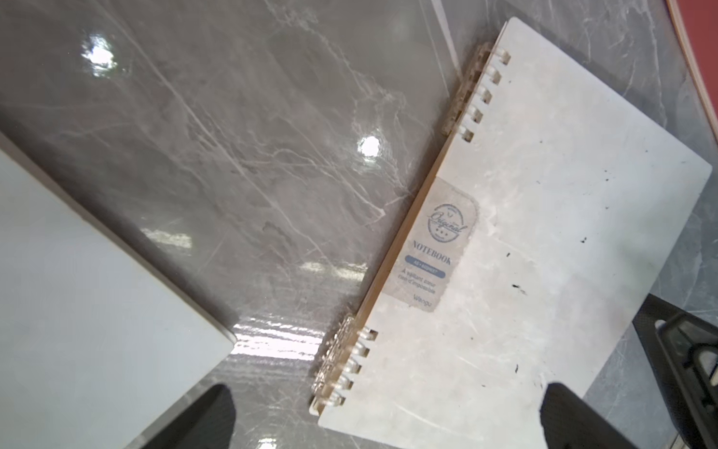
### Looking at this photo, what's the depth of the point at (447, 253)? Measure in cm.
16.9 cm, roughly.

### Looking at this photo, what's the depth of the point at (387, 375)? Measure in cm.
18.2 cm, roughly.

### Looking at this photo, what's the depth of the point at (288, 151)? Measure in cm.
14.7 cm, roughly.

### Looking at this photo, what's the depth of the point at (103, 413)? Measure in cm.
14.6 cm, roughly.

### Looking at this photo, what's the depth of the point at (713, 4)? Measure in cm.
18.5 cm, roughly.

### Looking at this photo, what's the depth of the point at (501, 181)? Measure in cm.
16.3 cm, roughly.

